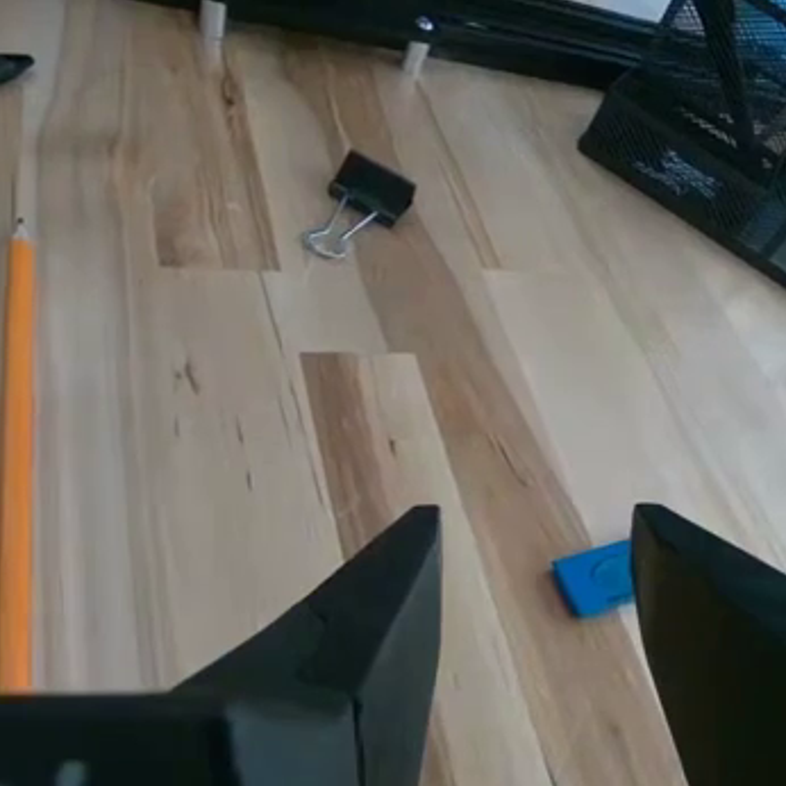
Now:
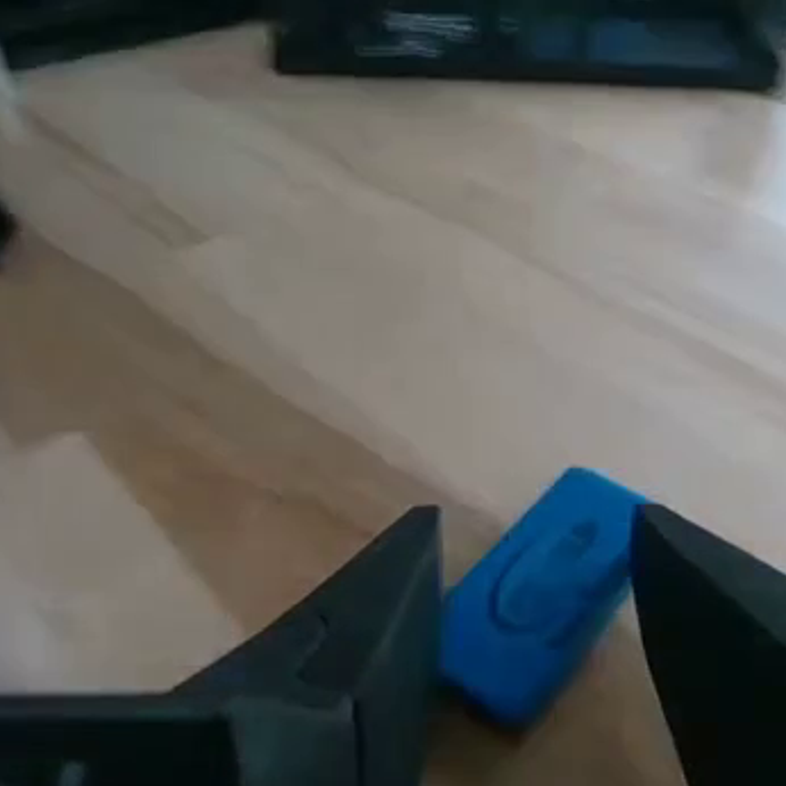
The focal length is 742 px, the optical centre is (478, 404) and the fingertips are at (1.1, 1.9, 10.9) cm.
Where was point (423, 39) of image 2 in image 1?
[680, 179]
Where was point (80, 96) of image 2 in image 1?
[459, 105]
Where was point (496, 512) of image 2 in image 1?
[588, 528]
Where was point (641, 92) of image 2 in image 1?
out of view
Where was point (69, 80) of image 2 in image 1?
[453, 81]
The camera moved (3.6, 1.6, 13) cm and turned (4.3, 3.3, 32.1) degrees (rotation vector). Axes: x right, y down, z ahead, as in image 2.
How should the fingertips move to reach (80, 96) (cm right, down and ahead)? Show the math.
Match in image 1: (459, 105)
Lens distortion: small
Without the rotation = (459, 105) rotated by (-4.3, -3.3, -32.1) degrees = (281, 229)
Parallax in x = 281 - 80 = 201 px
Pixels from centre = 281 - 478 = -197 px
Depth = (focal length * move right - pixels from centre * move ahead) / parallax = (742 * 3.6 - (-197) * 13) / 201 = (2671.2 - (-2561)) / 201 = 5232.2 / 201 = 26.0 cm
Right of the camera ≈ -14.1 cm
Down from the camera ≈ -10.9 cm
Offset = (right, down, depth) - fingertips = (-14.1, -10.9, 26.0) - (1.1, 1.9, 10.9) = (-15.2, -12.8, 15.1) cm
Between the fingers? no
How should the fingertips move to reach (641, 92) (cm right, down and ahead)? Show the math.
Match in image 1: out of view, so can't triangulate
Depth ≈ 27.8 cm
Right of the camera = (x - centre x) * depth / focal length = (641 - 478) * 27.8 / 742 = 6.1 cm
Down from the camera = (y - centre y) * depth / focal length = (92 - 404) * 27.8 / 742 = -11.7 cm
Offset = (right, down, depth) - fingertips = (6.1, -11.7, 27.8) - (1.1, 1.9, 10.9) = (5.0, -13.6, 16.9) cm
Between the fingers? no
